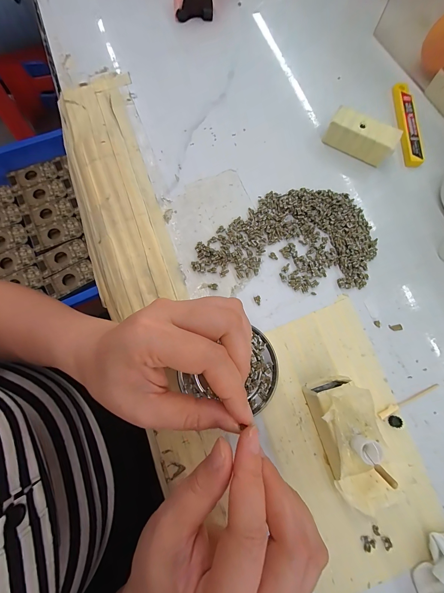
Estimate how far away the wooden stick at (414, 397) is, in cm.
21.6
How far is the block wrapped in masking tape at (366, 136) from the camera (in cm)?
26.4
